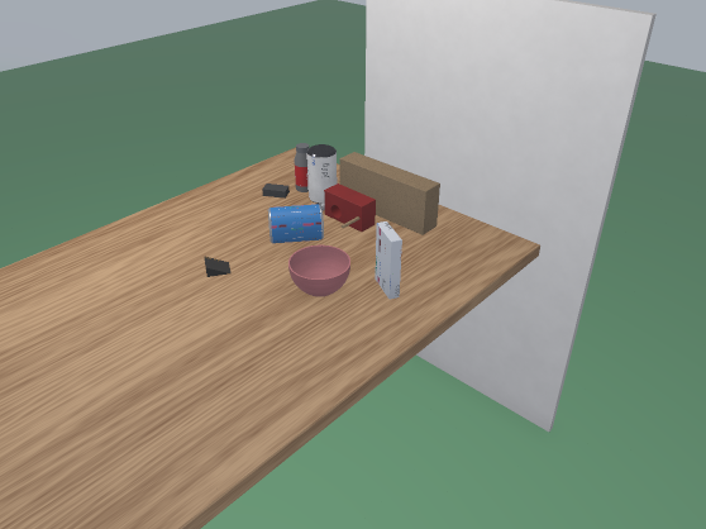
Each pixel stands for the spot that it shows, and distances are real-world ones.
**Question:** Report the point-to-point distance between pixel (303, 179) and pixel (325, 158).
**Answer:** 11 cm.

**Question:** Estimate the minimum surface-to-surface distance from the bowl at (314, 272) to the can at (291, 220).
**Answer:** 9 cm.

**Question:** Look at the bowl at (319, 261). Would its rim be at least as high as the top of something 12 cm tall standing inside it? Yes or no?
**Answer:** No.

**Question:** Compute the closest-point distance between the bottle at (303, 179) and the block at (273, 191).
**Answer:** 2 cm.

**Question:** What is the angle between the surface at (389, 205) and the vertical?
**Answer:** 0 deg.

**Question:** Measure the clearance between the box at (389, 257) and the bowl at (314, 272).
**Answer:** 5 cm.

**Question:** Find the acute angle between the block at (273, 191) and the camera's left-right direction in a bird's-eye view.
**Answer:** 13 deg.

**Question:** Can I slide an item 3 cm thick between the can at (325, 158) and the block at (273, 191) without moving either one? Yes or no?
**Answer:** Yes.

